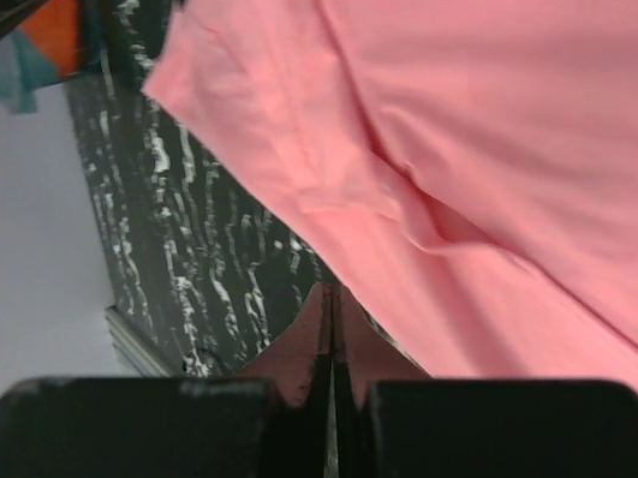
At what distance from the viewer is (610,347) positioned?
188mm

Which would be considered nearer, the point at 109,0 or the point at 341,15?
the point at 341,15

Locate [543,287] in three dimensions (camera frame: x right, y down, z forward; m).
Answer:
(0.097, 0.021, 0.200)

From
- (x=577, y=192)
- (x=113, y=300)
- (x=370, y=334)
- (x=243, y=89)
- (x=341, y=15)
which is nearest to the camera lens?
(x=370, y=334)

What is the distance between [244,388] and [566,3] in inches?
7.15

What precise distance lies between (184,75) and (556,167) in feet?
0.907

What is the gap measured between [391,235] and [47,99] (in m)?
0.562

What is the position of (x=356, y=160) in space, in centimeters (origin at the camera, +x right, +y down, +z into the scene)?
(2.0, -4.1, 24.5)

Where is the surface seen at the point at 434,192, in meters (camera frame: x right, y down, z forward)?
(0.055, -0.022, 0.224)

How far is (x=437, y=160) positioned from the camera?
21.8 centimetres

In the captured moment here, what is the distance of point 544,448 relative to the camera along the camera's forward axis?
0.031 meters

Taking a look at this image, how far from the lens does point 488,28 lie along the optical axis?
181mm

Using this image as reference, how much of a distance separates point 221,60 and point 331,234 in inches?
5.56

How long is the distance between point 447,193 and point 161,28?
0.278 m

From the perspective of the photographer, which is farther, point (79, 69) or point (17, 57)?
point (79, 69)

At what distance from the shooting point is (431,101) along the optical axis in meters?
0.210

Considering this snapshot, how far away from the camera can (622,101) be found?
156 millimetres

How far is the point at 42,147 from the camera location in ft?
2.072

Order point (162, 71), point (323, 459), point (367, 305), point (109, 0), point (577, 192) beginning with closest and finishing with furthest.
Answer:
point (323, 459), point (577, 192), point (367, 305), point (162, 71), point (109, 0)

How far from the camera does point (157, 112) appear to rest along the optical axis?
0.420 m

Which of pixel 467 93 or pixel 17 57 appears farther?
pixel 17 57

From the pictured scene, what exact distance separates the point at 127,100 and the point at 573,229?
16.52 inches

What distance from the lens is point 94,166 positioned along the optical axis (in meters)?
0.596
